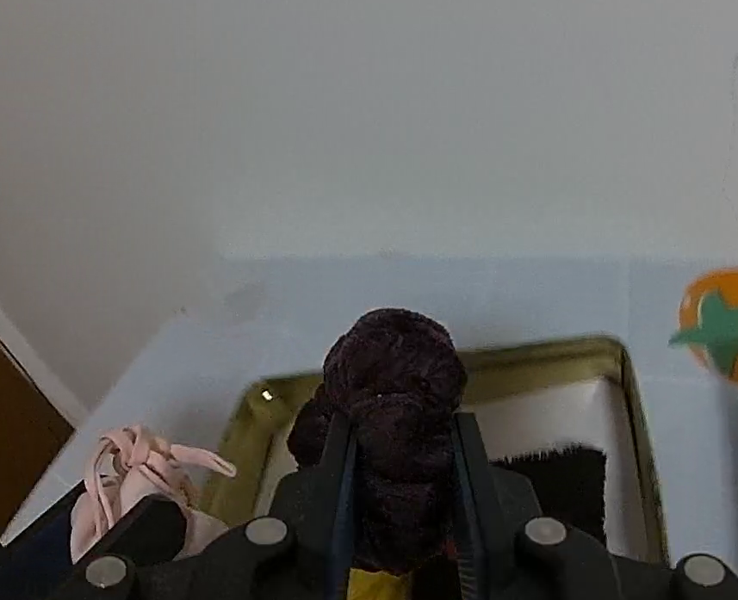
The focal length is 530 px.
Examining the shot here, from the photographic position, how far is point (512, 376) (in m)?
0.22

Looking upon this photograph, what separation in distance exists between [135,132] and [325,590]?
0.42 m

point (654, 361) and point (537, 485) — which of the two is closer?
point (537, 485)

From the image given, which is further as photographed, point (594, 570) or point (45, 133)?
point (45, 133)

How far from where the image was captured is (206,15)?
0.954ft

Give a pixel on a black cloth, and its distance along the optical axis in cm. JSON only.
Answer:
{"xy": [553, 480], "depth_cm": 18.5}

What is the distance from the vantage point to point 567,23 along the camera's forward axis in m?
0.22

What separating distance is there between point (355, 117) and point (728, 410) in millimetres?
265

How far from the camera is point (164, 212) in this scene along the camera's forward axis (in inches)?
18.09

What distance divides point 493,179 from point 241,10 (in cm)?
18.6

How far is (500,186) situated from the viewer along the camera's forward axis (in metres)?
0.31

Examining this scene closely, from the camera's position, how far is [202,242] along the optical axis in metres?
0.47

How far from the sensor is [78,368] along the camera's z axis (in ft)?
2.83

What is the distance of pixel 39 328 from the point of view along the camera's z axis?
32.81 inches

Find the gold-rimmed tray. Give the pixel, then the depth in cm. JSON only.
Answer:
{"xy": [639, 442], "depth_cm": 17.5}

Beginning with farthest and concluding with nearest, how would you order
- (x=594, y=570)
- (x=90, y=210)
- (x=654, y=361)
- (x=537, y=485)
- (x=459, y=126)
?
1. (x=90, y=210)
2. (x=459, y=126)
3. (x=654, y=361)
4. (x=537, y=485)
5. (x=594, y=570)

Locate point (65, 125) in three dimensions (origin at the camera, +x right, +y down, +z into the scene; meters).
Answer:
(-0.290, -0.163, 0.423)

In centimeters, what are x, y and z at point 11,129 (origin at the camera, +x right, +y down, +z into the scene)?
(-39.0, -18.1, 45.6)

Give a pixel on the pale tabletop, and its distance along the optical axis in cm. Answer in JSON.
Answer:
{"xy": [566, 295], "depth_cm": 29.5}

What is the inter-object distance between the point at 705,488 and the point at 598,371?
72 mm

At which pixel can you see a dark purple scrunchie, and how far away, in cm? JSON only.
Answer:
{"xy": [393, 381], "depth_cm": 10.8}
